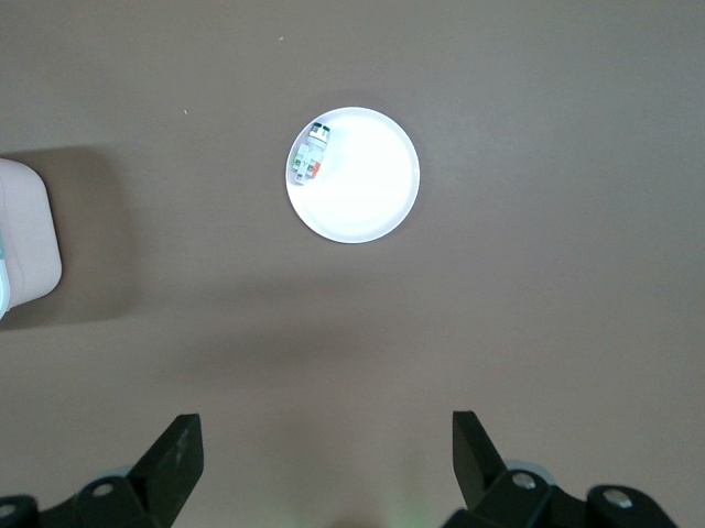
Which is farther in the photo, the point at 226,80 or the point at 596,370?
the point at 596,370

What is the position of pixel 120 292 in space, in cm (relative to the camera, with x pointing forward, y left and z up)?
(63.5, 35.1, -3.9)

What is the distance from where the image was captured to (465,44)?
573mm

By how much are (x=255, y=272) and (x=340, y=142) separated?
0.734 feet

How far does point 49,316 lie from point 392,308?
1.713 ft

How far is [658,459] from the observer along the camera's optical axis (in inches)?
25.50

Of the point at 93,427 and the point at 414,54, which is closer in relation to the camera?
the point at 414,54

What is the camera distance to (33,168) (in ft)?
2.01

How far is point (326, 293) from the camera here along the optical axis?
62.6 cm

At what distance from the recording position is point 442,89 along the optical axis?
1.909 feet

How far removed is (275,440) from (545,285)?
1.543ft

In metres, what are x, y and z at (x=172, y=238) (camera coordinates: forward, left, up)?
(0.621, 0.267, 0.040)

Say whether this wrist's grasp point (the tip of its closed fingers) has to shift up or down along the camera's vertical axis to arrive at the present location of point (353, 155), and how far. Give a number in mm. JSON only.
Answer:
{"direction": "up", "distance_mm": 214}

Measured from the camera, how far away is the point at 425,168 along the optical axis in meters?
0.60

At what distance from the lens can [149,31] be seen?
0.58 metres

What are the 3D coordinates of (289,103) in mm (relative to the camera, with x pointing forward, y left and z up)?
(590, 91, 225)

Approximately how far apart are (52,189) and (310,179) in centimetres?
37.9

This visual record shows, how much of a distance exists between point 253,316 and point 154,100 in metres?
0.34

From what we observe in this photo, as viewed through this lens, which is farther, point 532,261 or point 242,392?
point 242,392

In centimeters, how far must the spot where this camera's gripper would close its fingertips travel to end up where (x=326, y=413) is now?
51.7

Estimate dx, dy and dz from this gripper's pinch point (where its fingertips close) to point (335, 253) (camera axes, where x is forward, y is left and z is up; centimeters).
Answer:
(45.4, 1.8, 7.7)

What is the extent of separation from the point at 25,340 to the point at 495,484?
771mm

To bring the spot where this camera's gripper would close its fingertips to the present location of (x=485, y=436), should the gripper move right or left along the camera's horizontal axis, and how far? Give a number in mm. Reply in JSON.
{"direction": "right", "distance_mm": 50}

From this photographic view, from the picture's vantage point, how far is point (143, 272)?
2.066ft

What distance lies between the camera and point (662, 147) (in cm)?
58.4
